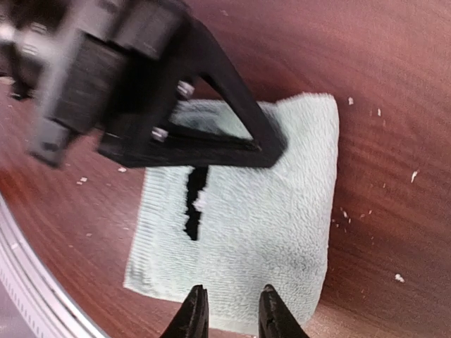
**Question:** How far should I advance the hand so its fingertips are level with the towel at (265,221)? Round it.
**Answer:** 4 centimetres.

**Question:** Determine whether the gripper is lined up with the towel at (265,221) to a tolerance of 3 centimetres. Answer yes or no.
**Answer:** Yes.

